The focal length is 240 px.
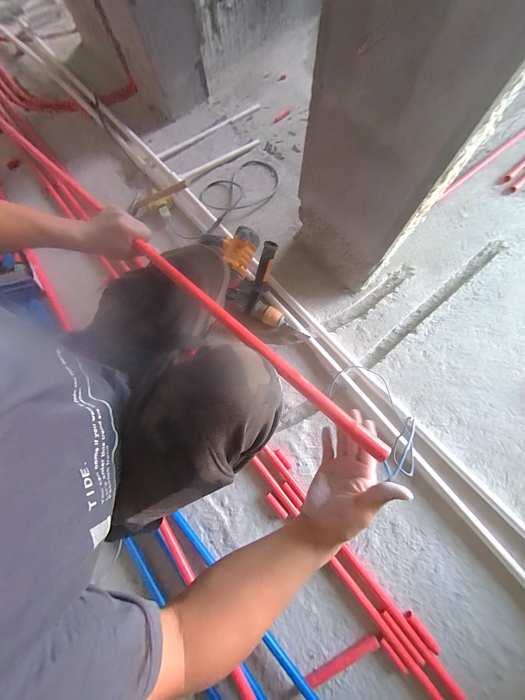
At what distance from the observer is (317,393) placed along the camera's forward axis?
0.32 meters

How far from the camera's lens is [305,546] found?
31.7 centimetres

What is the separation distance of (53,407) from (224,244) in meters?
0.65

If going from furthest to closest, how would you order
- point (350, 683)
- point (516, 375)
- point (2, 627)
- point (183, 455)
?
point (516, 375)
point (350, 683)
point (183, 455)
point (2, 627)

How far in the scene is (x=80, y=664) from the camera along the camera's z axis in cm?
16.1

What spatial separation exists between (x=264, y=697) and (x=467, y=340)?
104.3 centimetres

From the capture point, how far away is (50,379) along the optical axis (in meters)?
0.24

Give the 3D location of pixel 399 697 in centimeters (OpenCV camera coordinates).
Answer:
(30.6, 77.9, 53.1)

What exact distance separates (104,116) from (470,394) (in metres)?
1.71

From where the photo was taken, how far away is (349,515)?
30.1 cm

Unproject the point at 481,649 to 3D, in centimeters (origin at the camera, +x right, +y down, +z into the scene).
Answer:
(51.1, 69.8, 55.2)

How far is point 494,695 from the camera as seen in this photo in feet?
1.76

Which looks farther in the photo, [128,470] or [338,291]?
[338,291]

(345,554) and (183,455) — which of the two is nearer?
(183,455)

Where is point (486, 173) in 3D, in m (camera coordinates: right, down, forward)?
(0.852, -0.671, 0.899)

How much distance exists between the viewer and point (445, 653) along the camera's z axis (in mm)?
543

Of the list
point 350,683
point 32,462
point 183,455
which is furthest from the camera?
point 350,683

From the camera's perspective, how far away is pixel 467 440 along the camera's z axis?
2.183 ft

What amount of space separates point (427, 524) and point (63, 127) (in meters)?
2.10

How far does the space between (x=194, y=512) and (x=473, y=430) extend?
80.6 centimetres

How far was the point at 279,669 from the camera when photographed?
548 millimetres

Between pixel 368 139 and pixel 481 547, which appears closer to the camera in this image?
pixel 368 139

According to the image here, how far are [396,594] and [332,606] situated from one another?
0.16m
